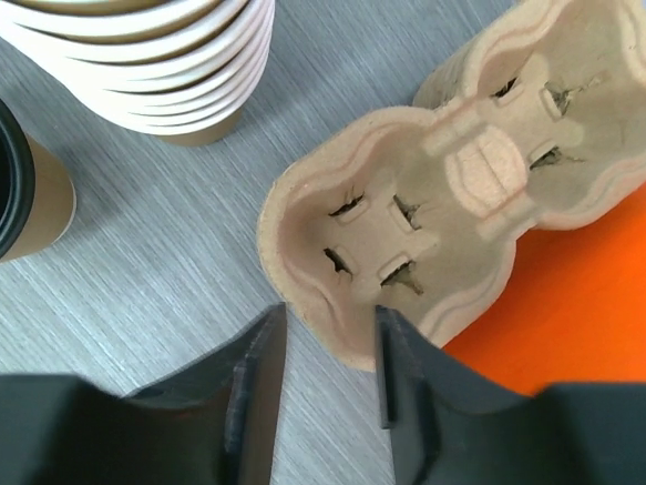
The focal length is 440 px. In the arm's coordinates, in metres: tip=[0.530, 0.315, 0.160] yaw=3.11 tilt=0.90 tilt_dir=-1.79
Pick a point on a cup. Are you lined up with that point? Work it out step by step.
Cup: at (30, 194)
Where the gripper would land if it went straight down: (313, 308)
Error right in the picture: about -0.111 m
Error up in the picture: about 0.044 m
Picture right, in the arm's axes = (cos(yaw), sin(yaw)) = (cos(3.11), sin(3.11)) = (-1.000, 0.032)
Picture up, in the arm's axes = (-sin(yaw), cos(yaw)) = (-0.032, -1.000)
Move = error right * picture right + error up * picture up = -0.111 * (-1.000, 0.032) + 0.044 * (-0.032, -1.000) = (0.110, -0.048) m
Target = tip + move = (0.530, 0.315) + (0.110, -0.048) = (0.640, 0.267) m
Distance to move = sqrt(0.110^2 + (-0.048)^2) = 0.120 m
Lined up (within 0.02 m)? 0.120 >= 0.02, so no
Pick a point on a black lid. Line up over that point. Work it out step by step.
Black lid: at (10, 174)
Where the gripper would land if it went straight down: (313, 308)
Error right in the picture: about -0.118 m
Error up in the picture: about 0.051 m
Picture right, in the arm's axes = (cos(yaw), sin(yaw)) = (cos(3.11), sin(3.11)) = (-1.000, 0.032)
Picture up, in the arm's axes = (-sin(yaw), cos(yaw)) = (-0.032, -1.000)
Move = error right * picture right + error up * picture up = -0.118 * (-1.000, 0.032) + 0.051 * (-0.032, -1.000) = (0.116, -0.055) m
Target = tip + move = (0.530, 0.315) + (0.116, -0.055) = (0.646, 0.260) m
Distance to move = sqrt(0.116^2 + (-0.055)^2) = 0.128 m
Already lined up (within 0.02 m)? 0.128 >= 0.02, so no
